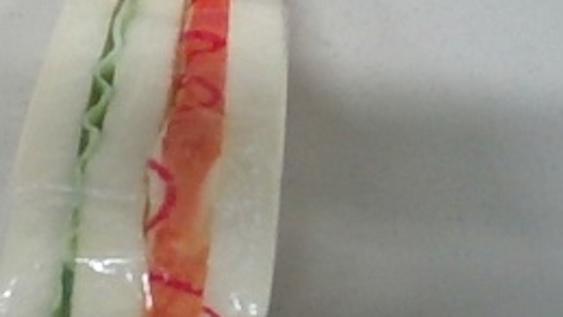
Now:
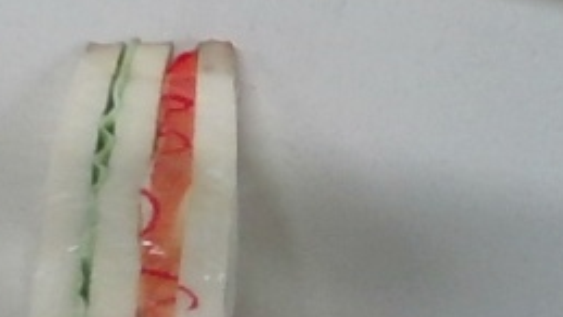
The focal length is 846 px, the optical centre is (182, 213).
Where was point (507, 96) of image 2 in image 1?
out of view
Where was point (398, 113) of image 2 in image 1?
out of view
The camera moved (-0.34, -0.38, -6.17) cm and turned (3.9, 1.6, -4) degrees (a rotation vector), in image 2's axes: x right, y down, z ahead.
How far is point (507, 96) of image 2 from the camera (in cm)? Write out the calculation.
Same point in image 1: out of view, so can't triangulate
Depth by eye ≈ 26.1 cm
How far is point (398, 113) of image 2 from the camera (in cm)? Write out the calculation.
Same point in image 1: out of view, so can't triangulate
Depth by eye ≈ 26.3 cm
